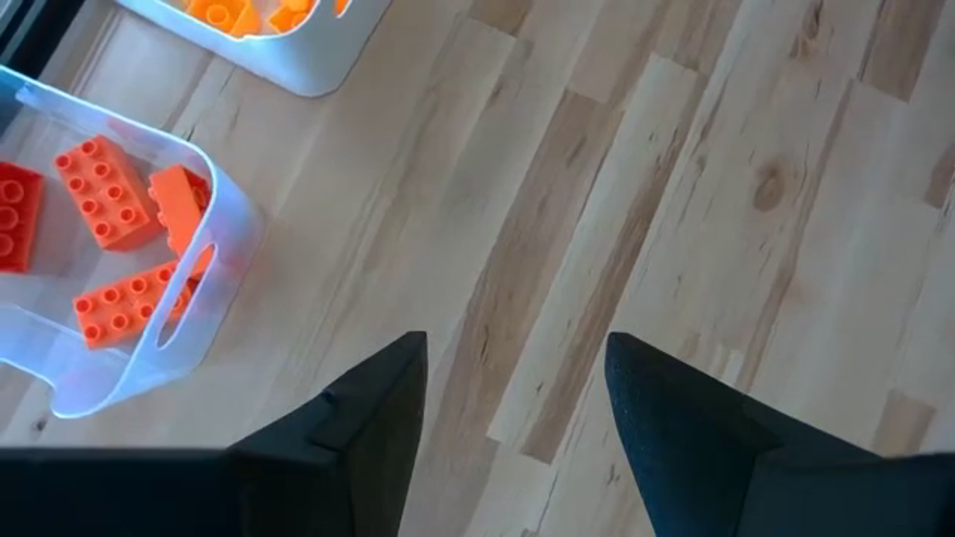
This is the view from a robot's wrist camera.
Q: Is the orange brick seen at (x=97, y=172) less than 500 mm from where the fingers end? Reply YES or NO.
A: YES
